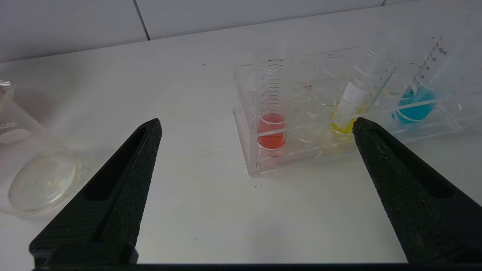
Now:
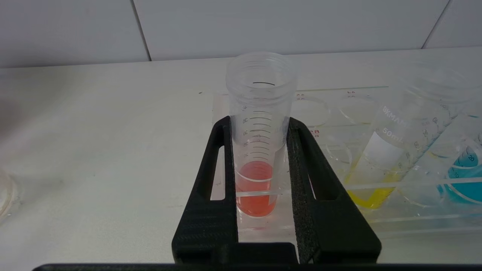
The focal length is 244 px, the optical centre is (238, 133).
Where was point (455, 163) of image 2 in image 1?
[402, 97]
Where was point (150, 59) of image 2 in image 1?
[148, 38]
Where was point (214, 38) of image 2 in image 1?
[206, 13]
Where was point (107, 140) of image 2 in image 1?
[137, 113]
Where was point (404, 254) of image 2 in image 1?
hidden
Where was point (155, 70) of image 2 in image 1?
[158, 48]
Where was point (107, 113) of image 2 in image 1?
[129, 91]
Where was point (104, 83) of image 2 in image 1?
[116, 65]
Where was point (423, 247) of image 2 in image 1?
hidden
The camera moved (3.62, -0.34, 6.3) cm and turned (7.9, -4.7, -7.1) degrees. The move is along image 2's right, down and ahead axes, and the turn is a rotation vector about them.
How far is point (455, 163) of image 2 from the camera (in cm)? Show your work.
Same point in image 1: (402, 97)
Lens distortion: small
Without the rotation = (402, 97) rotated by (-7.9, 4.7, 7.1) degrees = (433, 153)
Disparity in x = 433 − 455 = -22 px
Pixels from centre = 433 − 238 = 195 px
Depth = (focal length × move right − pixels from centre × move ahead) / disparity = (244 × 3.62 − 195 × 6.3) / (-22) = (883.28 − 1228.5) / (-22) = -345.22 / (-22) = 15.7 cm
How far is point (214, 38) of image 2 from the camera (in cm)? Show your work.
Same point in image 1: (206, 13)
Lens distortion: small
Without the rotation = (206, 13) rotated by (-7.9, 4.7, 7.1) degrees = (240, 51)
Disparity in x = 240 − 214 = 26 px
Pixels from centre = 240 − 238 = 2 px
Depth = (focal length × move right − pixels from centre × move ahead) / disparity = (244 × 3.62 − 2 × 6.3) / 26 = (883.28 − 12.6) / 26 = 870.68 / 26 = 33.5 cm
